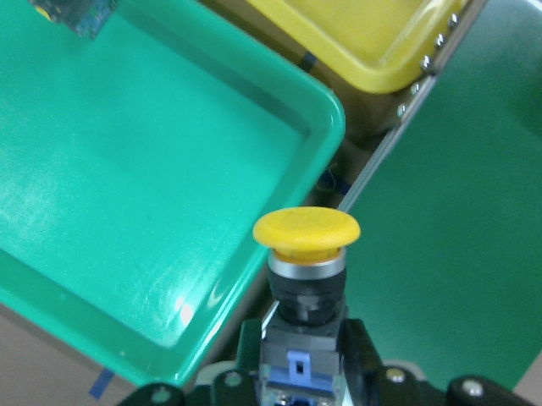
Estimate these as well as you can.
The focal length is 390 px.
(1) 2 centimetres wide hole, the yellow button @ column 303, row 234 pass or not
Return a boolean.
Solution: False
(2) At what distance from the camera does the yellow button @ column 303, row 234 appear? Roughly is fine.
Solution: Approximately 13 centimetres.
